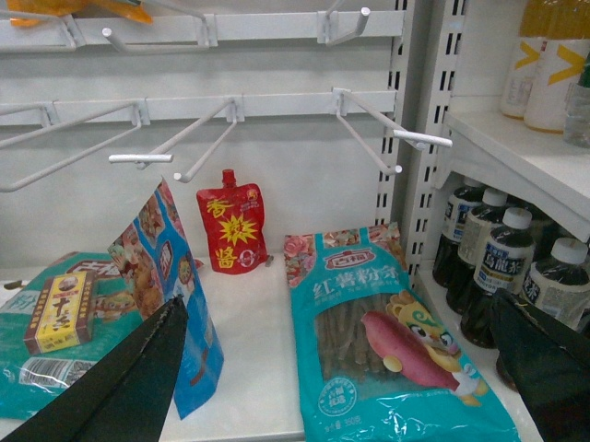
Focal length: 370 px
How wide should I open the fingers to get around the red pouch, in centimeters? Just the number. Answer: 9.3
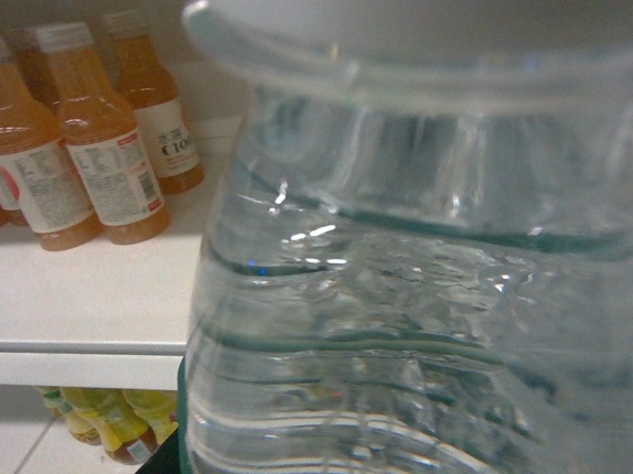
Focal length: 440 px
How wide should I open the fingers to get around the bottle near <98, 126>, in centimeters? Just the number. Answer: 6.0
